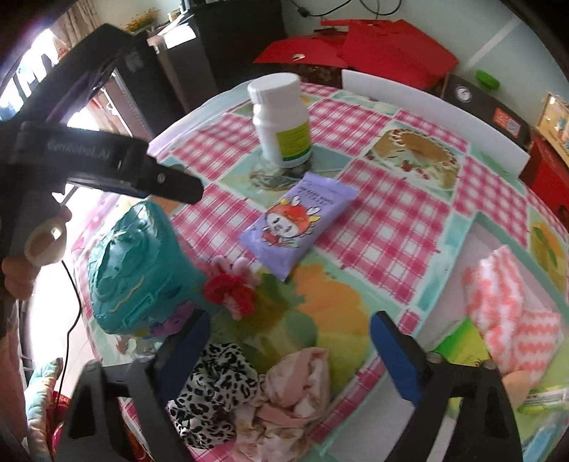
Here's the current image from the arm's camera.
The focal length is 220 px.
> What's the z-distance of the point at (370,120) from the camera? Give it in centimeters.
26.1 cm
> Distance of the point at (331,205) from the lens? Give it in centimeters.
18.4 cm
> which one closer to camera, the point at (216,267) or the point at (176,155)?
the point at (216,267)
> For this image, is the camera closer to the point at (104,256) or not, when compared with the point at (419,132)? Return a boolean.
true
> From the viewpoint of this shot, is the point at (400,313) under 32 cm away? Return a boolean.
true
